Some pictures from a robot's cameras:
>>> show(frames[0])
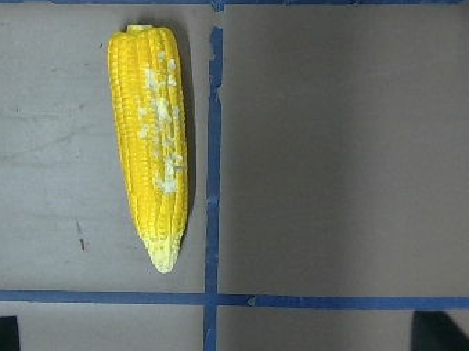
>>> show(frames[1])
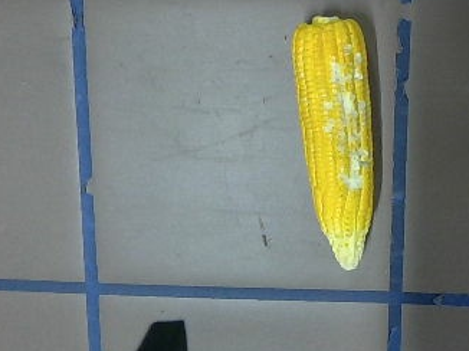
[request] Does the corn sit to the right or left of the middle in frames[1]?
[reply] right
